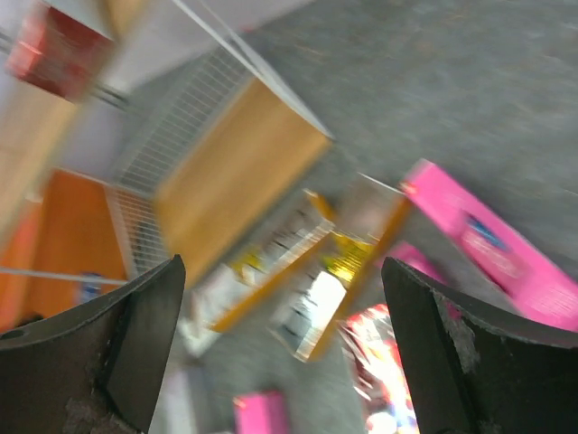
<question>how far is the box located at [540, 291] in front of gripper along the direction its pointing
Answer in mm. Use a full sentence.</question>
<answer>Projected onto the approach axis, the distance from the fingertips to the box located at [540, 291] comes to 39 millimeters.</answer>
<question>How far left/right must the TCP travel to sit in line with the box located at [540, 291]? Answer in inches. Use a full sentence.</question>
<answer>The horizontal offset in the image from the tool tip to the box located at [540, 291] is 7.2 inches to the right.</answer>
